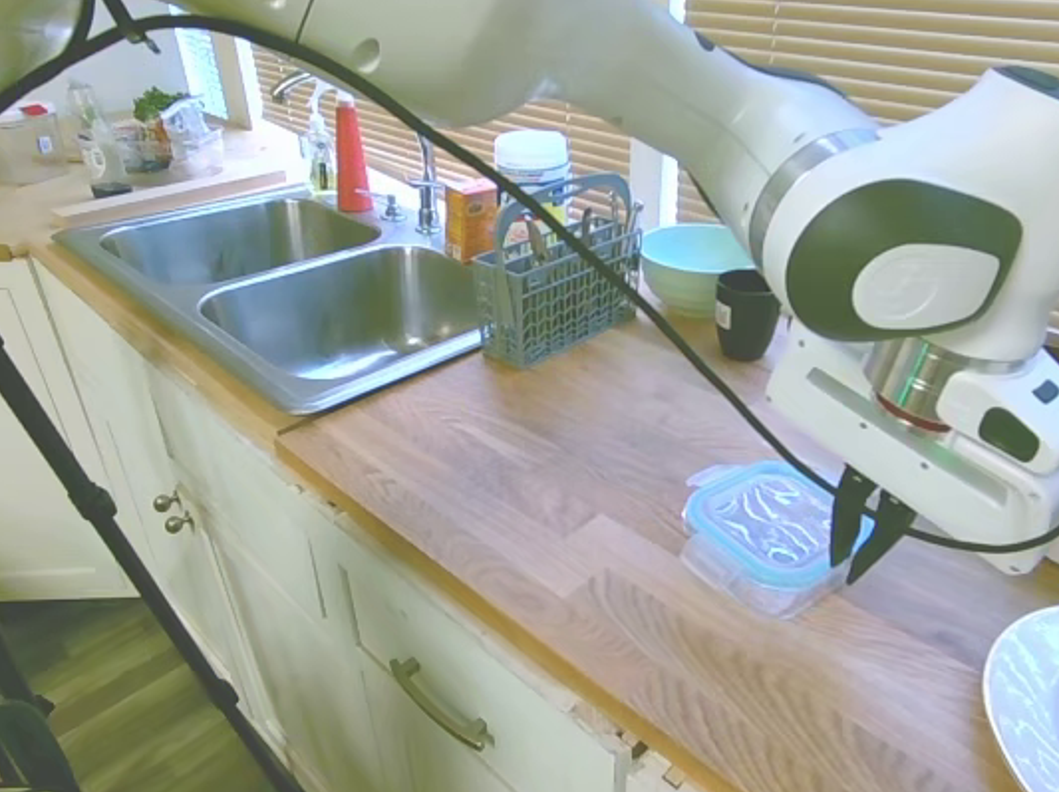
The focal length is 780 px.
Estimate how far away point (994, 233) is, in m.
0.34
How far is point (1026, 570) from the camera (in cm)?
44.1
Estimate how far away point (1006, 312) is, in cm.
39.3
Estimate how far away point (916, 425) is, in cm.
45.4
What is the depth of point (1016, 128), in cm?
34.4
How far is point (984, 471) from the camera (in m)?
0.45
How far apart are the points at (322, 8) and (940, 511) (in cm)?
42.1
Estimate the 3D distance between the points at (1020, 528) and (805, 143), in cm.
24.6
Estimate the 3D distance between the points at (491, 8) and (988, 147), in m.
0.23
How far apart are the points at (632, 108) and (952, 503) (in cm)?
29.4
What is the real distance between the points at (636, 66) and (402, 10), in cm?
16.9
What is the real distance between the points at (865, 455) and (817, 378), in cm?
5.8
